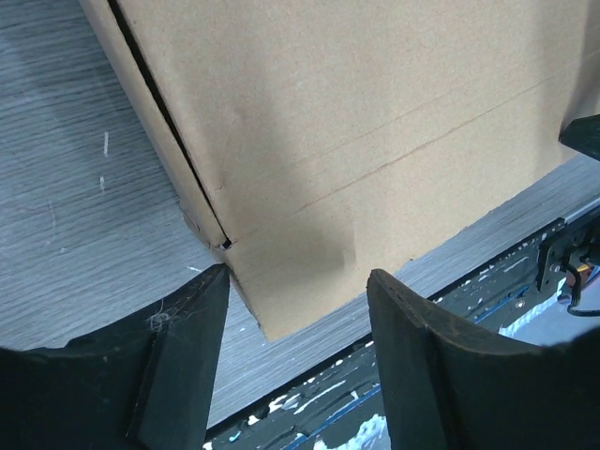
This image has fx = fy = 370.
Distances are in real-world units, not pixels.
The vector from point (555, 327) to point (306, 55) has a length of 56 cm.
Measured in 3D, the distance from point (508, 52) to point (465, 339) is 14 cm.
The camera is separated from point (39, 114) by 14 cm.
Of point (465, 339) and point (508, 52), the one nearer the lens is point (465, 339).
